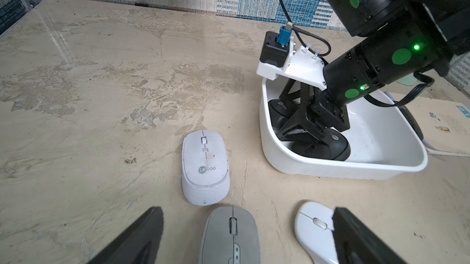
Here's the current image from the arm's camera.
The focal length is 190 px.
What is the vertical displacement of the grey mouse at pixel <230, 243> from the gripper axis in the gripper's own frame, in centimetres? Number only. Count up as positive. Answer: -9.9
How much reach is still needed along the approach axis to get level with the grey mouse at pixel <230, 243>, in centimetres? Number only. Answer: 4.3
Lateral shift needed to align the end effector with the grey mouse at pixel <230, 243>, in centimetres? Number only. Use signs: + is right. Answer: -1.9
